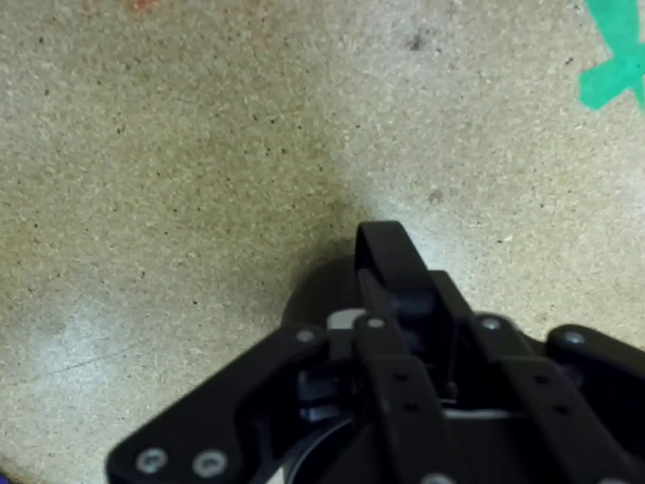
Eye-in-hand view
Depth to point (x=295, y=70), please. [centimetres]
20
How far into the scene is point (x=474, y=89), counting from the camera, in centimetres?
22
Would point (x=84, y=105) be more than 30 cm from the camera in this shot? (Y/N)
N
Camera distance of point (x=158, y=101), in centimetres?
20
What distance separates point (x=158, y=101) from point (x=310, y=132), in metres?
0.06
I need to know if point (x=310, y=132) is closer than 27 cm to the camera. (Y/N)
Y
